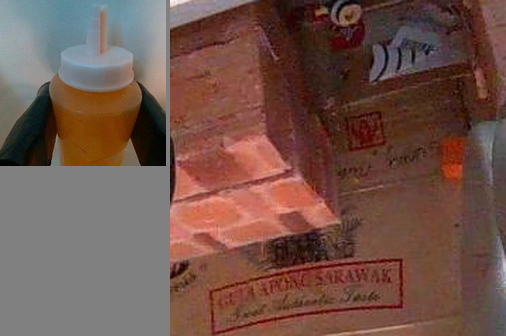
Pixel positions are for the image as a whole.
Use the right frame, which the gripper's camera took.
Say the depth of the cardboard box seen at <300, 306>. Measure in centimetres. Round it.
Looks like 50 centimetres.
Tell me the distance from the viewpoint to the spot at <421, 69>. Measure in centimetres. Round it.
57 centimetres.
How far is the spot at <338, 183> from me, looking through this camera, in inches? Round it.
I'd say 21 inches.
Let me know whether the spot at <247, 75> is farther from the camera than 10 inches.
yep
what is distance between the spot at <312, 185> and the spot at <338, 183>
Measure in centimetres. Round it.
Just about 9 centimetres.
